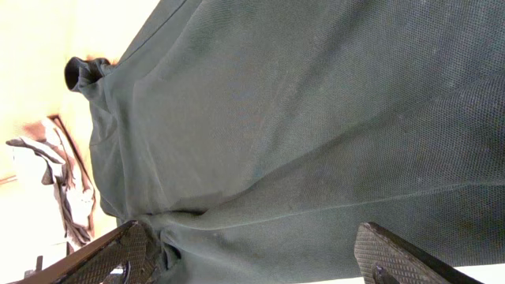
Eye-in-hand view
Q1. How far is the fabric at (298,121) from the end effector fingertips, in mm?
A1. About 108 mm.

